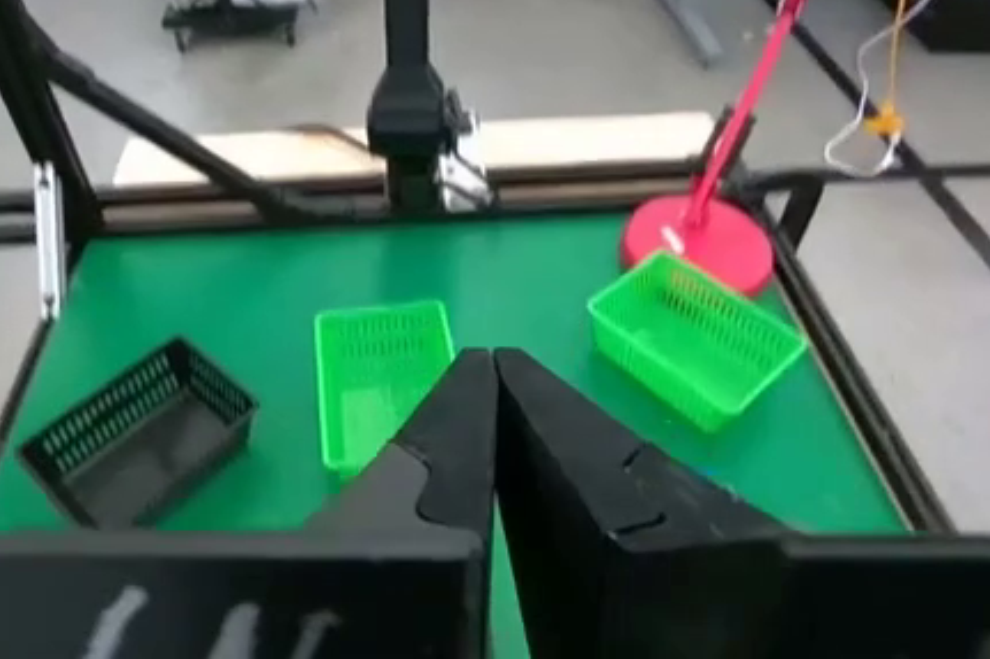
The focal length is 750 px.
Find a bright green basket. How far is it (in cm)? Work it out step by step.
Position in the image: (692, 338)
Edge pixels: (616, 280), (763, 390)
Size in the image = √((763 − 616)² + (390 − 280)²) = 184 px
Actual size ≈ 15.7 cm
Depth = focal length × actual size ÷ size in the image = 750 × 15.7 ÷ 184 = 64.0 cm
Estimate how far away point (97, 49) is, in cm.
280.9
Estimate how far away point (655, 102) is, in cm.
252.3
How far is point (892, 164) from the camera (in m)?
2.253
